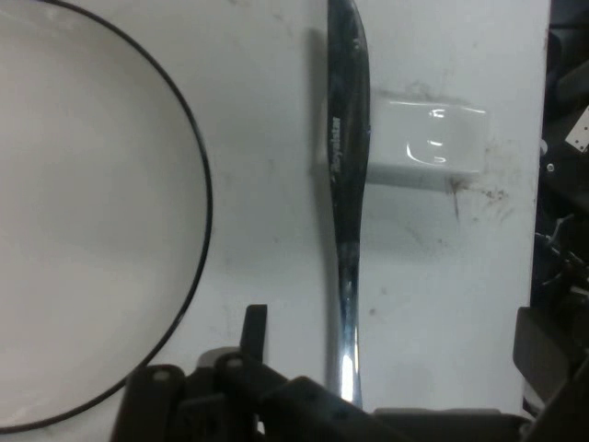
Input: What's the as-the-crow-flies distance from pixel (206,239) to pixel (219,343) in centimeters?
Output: 5.0
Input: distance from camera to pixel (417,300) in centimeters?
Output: 27.0
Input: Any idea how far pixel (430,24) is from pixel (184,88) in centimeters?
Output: 12.5
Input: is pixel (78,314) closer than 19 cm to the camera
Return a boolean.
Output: false
